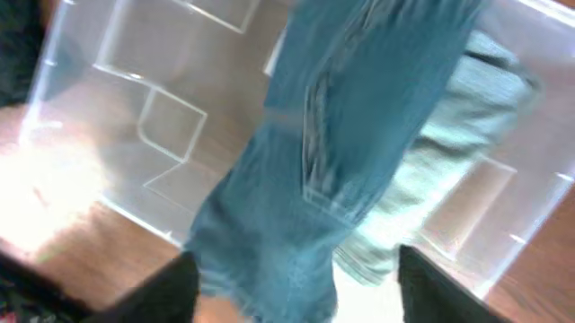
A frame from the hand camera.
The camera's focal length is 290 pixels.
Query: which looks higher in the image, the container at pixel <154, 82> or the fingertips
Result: the container at pixel <154, 82>
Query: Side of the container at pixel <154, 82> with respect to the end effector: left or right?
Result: left
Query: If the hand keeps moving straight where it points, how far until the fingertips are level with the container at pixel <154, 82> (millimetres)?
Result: 301
